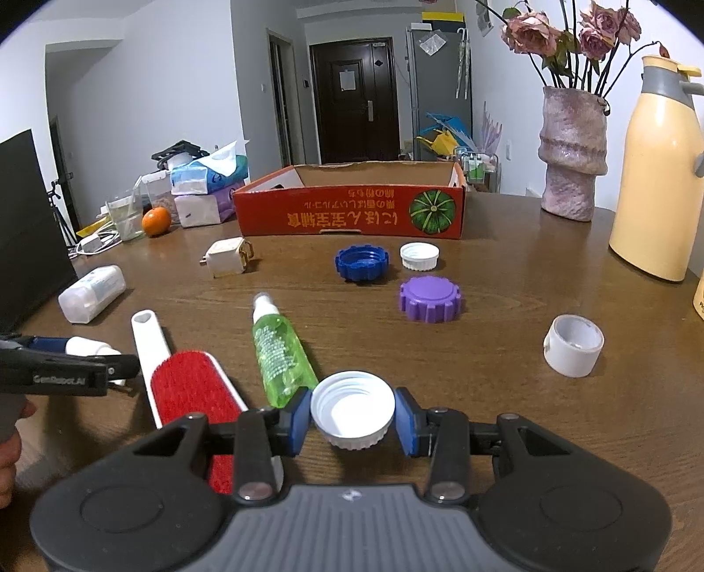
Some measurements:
How far is the white cap at (352,406) from me, looking through this camera? No need to be exact. Answer: 13 centimeters
What's the distance from my viewpoint to the spot at (486,434)? No need to be exact. Answer: 9 centimeters
please estimate depth for the spot at (333,283)
No need to be exact. Answer: 33 centimeters
